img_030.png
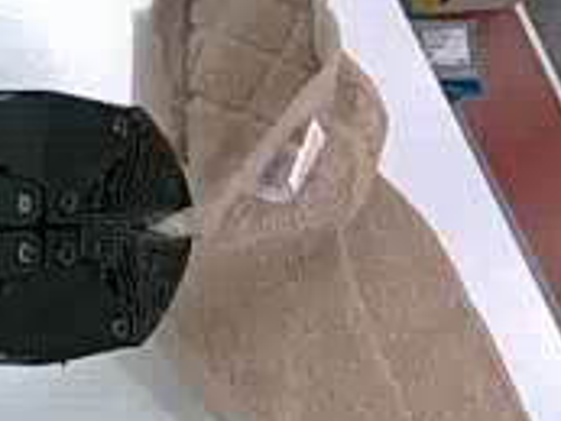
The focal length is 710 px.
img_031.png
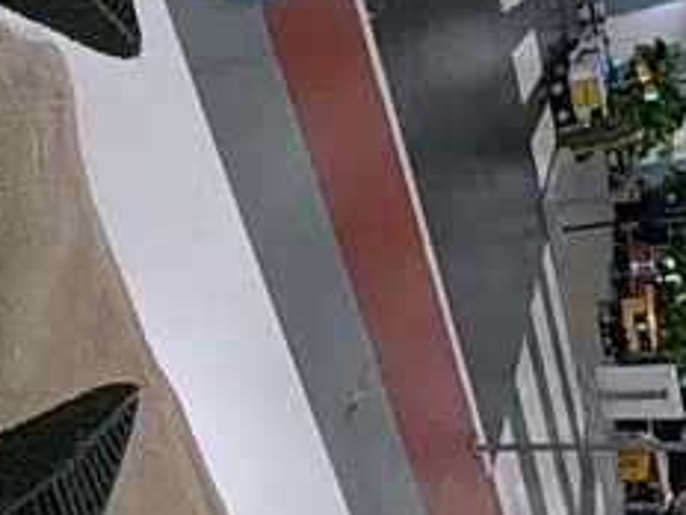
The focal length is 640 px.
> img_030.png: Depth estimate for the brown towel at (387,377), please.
Roughly 31.6 cm.
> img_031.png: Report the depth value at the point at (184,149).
It's 46.6 cm away.
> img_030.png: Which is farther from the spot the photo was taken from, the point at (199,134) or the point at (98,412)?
That's the point at (199,134).
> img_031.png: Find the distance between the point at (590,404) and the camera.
Looks like 733.0 cm.
